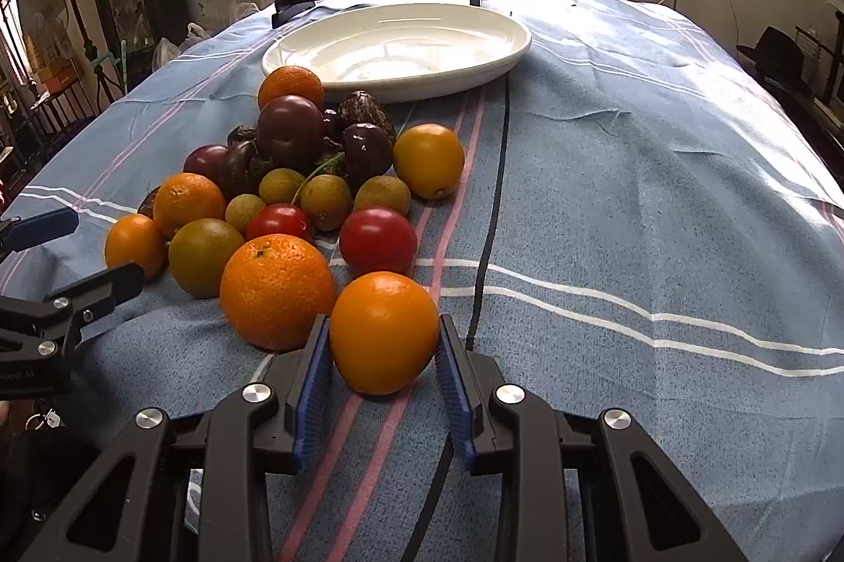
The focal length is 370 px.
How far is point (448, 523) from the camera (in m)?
0.078
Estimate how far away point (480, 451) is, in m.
0.062
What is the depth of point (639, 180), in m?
0.176
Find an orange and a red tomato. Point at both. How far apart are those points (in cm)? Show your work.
Orange: pixel (384, 322), depth: about 10.1 cm
Red tomato: pixel (377, 239), depth: about 14.6 cm
Difference in the image plane: about 2.3 cm
Depth difference = 14.6 - 10.1 = 4.5 cm
Distance = sqrt(difference in the image plane^2 + depth difference^2) = sqrt(2.3^2 + 4.5^2) = 5.1 cm
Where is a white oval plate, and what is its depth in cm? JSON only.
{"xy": [404, 52], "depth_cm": 34.3}
